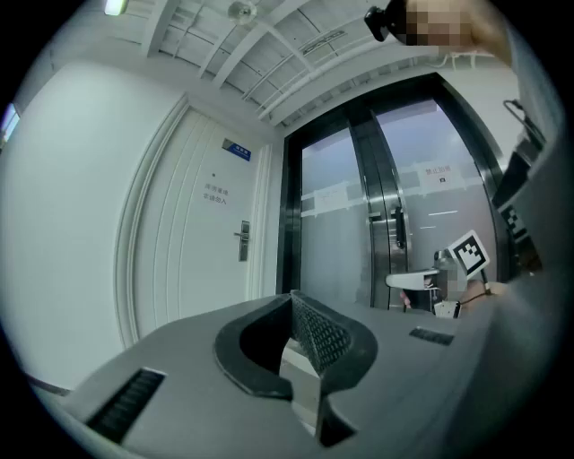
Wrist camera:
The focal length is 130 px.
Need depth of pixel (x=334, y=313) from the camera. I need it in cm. 7.1 cm.
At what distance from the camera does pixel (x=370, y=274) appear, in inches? 32.3 in.
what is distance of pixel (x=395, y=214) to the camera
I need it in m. 0.771 m.
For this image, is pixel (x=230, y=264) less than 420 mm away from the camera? No.
